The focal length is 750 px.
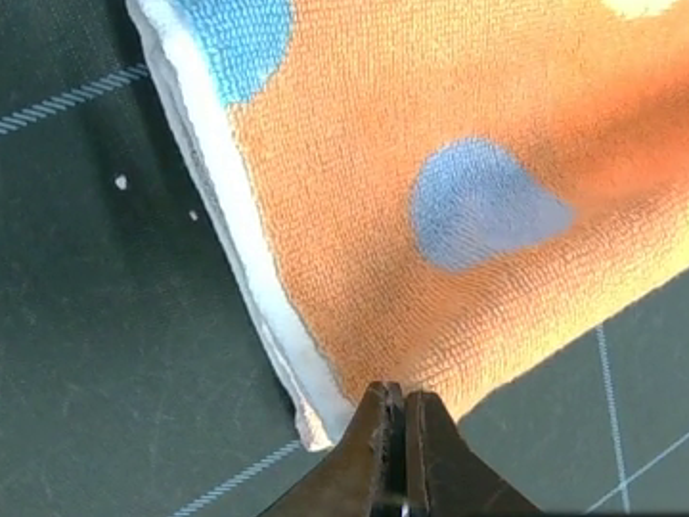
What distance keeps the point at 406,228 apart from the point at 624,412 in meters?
0.15

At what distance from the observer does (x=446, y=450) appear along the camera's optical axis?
10.4cm

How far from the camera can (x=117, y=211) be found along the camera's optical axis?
17.4cm

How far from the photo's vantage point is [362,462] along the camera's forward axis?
0.329 ft

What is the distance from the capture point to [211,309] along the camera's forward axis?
0.19 m

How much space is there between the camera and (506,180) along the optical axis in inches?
7.48

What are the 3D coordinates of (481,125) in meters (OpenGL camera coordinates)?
(0.034, 0.033, -0.187)

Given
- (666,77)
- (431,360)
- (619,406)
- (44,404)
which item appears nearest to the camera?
(431,360)

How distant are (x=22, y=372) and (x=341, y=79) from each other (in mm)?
97

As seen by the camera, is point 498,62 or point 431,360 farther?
point 498,62

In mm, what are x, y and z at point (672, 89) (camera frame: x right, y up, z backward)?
(94, 49, -210)

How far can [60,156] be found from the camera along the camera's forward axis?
0.544 feet

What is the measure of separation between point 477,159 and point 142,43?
0.08 metres

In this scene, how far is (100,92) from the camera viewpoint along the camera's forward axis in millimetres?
166

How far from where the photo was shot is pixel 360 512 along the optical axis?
8.3 cm

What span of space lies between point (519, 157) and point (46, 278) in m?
0.12

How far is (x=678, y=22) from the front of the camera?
0.663 ft

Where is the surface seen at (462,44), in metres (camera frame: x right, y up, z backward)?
(0.027, 0.049, -0.176)

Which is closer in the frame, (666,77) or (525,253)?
(525,253)

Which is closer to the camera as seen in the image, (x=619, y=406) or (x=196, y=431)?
(x=196, y=431)

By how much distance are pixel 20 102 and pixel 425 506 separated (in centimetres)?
12.1

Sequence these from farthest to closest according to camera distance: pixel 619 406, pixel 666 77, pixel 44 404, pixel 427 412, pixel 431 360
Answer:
pixel 619 406 → pixel 666 77 → pixel 44 404 → pixel 431 360 → pixel 427 412

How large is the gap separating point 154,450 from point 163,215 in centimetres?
6.2
